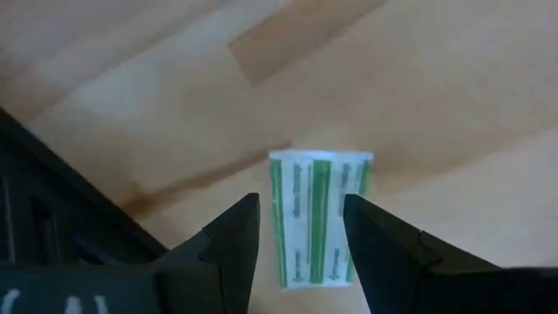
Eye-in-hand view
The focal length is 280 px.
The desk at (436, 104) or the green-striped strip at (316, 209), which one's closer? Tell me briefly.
The desk, it seems.
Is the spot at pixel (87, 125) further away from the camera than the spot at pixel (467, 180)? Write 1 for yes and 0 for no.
0
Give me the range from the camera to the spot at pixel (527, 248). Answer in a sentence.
It's 7 inches away.
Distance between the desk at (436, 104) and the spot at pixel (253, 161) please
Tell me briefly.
3 inches
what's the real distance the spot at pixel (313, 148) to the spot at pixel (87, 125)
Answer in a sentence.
They're about 4 inches apart.
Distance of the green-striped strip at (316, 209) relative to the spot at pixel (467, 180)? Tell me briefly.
About 3 inches apart.
